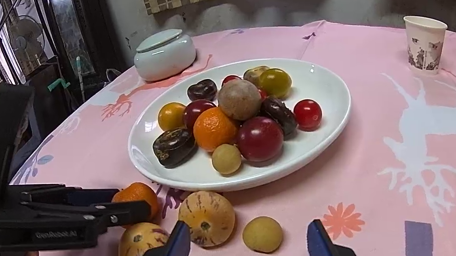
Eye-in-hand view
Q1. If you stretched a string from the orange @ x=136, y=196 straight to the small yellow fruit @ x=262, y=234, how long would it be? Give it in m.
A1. 0.11 metres

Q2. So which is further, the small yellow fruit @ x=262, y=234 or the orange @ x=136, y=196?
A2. The orange

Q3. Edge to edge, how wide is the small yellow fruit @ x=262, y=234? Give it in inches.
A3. 1 inch

